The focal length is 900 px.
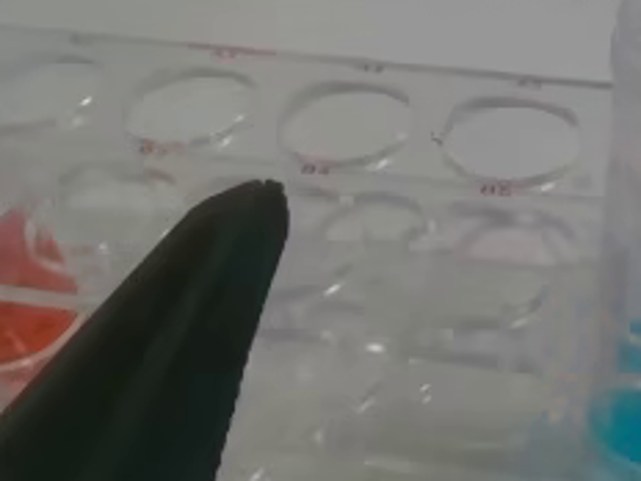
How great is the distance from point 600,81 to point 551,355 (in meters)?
0.130

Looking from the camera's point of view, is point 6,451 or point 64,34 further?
point 64,34

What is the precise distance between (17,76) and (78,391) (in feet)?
1.018

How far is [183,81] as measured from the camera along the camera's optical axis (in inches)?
14.19

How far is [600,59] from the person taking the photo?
1.065 ft

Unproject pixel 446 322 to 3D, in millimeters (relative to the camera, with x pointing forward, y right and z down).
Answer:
(232, 33, 21)

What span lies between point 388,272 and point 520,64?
0.124m

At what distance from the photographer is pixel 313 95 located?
334 mm

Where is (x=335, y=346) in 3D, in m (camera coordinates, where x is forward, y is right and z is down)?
(0.231, 0.005, 0.027)

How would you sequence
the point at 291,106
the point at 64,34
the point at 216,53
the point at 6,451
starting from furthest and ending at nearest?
the point at 64,34 > the point at 216,53 > the point at 291,106 > the point at 6,451

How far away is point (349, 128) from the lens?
0.314 meters

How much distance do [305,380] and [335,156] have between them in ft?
0.310

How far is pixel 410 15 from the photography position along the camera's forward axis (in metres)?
0.363

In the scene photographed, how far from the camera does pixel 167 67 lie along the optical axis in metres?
0.368

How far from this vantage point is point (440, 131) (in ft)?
1.003

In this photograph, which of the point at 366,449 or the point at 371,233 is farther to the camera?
the point at 371,233

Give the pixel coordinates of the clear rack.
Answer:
(349, 252)

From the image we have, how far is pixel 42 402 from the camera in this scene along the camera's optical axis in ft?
0.293
